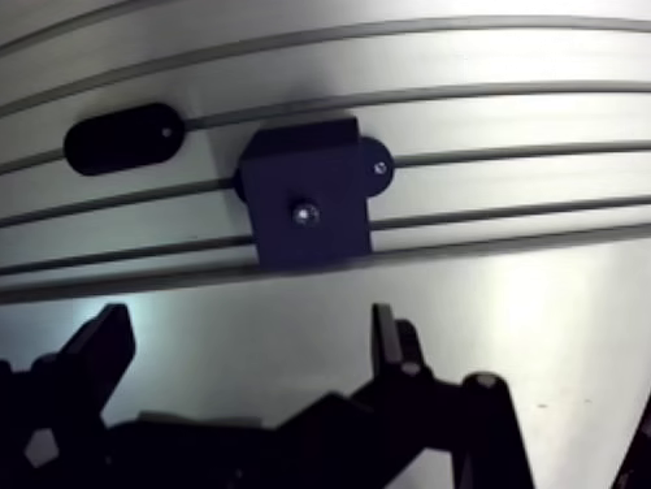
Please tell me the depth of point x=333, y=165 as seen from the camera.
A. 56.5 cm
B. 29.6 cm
B
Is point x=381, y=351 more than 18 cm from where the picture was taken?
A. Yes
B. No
B
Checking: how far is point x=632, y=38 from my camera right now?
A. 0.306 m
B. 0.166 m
A
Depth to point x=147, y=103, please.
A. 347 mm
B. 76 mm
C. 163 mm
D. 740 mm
A
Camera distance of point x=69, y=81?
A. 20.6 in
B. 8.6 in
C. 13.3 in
C
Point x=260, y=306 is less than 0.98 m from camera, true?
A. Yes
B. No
A
